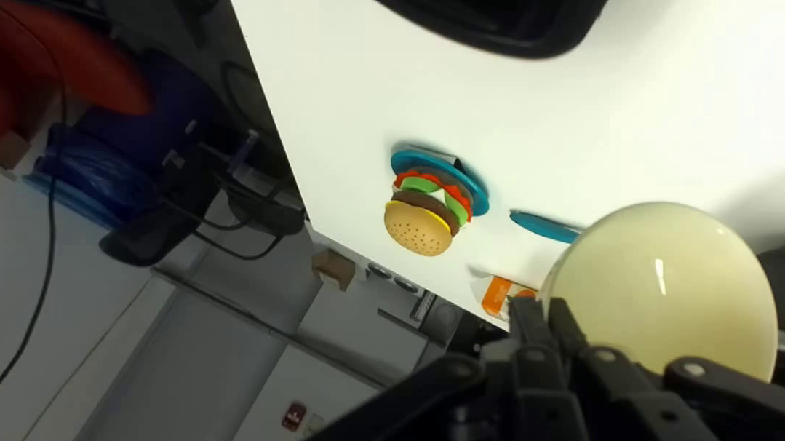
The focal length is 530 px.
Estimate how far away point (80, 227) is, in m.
2.19
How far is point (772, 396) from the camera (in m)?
0.11
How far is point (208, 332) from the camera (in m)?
2.58
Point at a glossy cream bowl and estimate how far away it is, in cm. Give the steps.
Position in the image: (659, 281)
Endpoints: (572, 245), (777, 334)
Span in pixels = sqrt((777 - 572)**2 + (334 - 245)**2) = 223 px
Actual span ~ 7.5 cm
Distance from the camera = focal length * actual span / span in pixels = 530 * 7.5 / 223 = 17.8 cm
